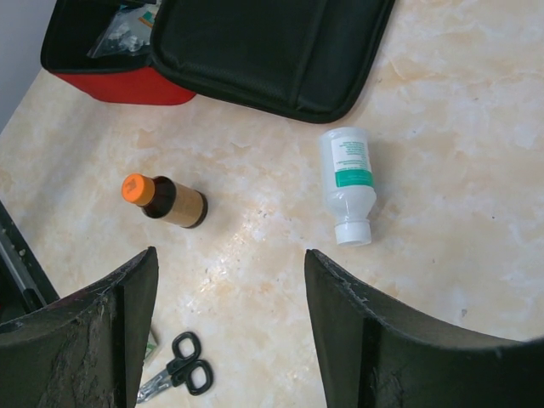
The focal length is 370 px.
Prompt: Is the spot at pixel (286, 314) located more distant from the camera compared to the spot at pixel (0, 180)?
Response: nope

Prompt: What's the depth to the spot at pixel (366, 365)? No need to be exact.
Response: 3 inches

Prompt: Give me the range from the camera to the spot at pixel (220, 116). No need to be exact.
Response: 17 inches

Prompt: Depth to the spot at pixel (48, 388), please. No need to be exact.
Response: 2 inches

Prompt: What's the depth to the spot at pixel (448, 212)? No need to be exact.
Response: 13 inches

Prompt: Please report the distance between the lens and the spot at pixel (440, 239). No need to be exact.
Response: 12 inches

Prompt: How far from the spot at pixel (440, 239) is the spot at pixel (48, 388)? No need to be exact.
Response: 12 inches

Prompt: Determine the distance from the spot at pixel (286, 314) to the spot at pixel (0, 180). No need to be exact.
Response: 22 inches

